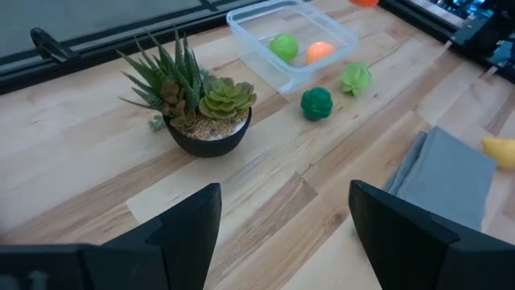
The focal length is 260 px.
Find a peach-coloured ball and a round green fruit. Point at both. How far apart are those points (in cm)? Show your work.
Peach-coloured ball: at (320, 49), depth: about 43.2 cm
Round green fruit: at (283, 47), depth: about 43.4 cm
Difference across the image: about 6.1 cm
Depth difference = 43.4 - 43.2 = 0.2 cm
Straight-line distance = sqrt(difference across the image^2 + depth difference^2) = sqrt(6.1^2 + 0.2^2) = 6.1 cm
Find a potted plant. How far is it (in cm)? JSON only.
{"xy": [203, 103], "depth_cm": 28.7}
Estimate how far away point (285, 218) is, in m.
0.304
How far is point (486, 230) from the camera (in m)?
0.337
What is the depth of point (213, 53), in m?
0.454
